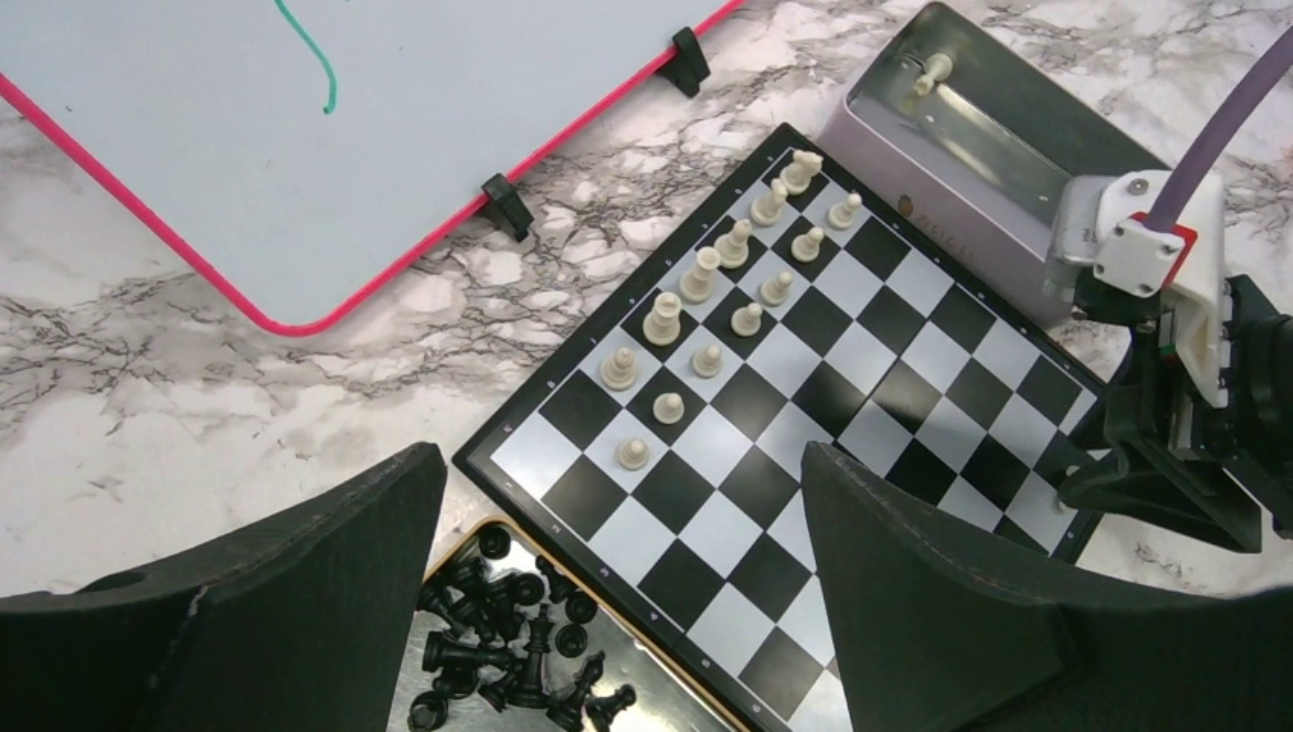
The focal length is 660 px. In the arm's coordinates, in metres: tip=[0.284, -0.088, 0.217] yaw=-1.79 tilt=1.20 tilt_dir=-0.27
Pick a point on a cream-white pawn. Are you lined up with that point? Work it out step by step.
Cream-white pawn: pixel (842, 214)
Where the gripper would land, going straight down: (591, 533)
Error right in the picture ≈ 0.142 m
Error up in the picture ≈ 0.181 m
Picture right, in the arm's axes = (cos(yaw), sin(yaw)) = (cos(-1.79), sin(-1.79)) = (-0.217, -0.976)
Picture up, in the arm's axes = (-sin(yaw), cos(yaw)) = (0.976, -0.217)
Move = error right * picture right + error up * picture up = 0.142 * (-0.217, -0.976) + 0.181 * (0.976, -0.217) = (0.146, -0.178) m
New position = tip + move = (0.284, -0.088) + (0.146, -0.178) = (0.430, -0.266) m
Length of the move = sqrt(0.146^2 + (-0.178)^2) = 0.230 m
Lined up (within 0.02 m)? 0.230 >= 0.02, so no
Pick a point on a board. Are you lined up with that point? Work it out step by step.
Board: pixel (891, 366)
Where the gripper would land, going straight down: (591, 533)
Error right in the picture ≈ 0.166 m
Error up in the picture ≈ 0.091 m
Picture right, in the arm's axes = (cos(yaw), sin(yaw)) = (cos(-1.79), sin(-1.79)) = (-0.217, -0.976)
Picture up, in the arm's axes = (-sin(yaw), cos(yaw)) = (0.976, -0.217)
Move = error right * picture right + error up * picture up = 0.166 * (-0.217, -0.976) + 0.091 * (0.976, -0.217) = (0.053, -0.182) m
New position = tip + move = (0.284, -0.088) + (0.053, -0.182) = (0.337, -0.270) m
Length of the move = sqrt(0.053^2 + (-0.182)^2) = 0.190 m
Lined up (within 0.02 m)? 0.190 >= 0.02, so no
